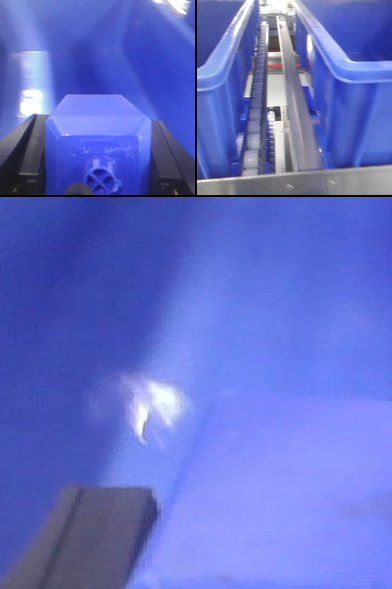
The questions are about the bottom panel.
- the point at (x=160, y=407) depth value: 39.7 centimetres
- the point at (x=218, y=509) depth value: 9.0 centimetres
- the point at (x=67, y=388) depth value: 40.7 centimetres
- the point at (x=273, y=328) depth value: 41.3 centimetres
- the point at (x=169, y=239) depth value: 45.9 centimetres
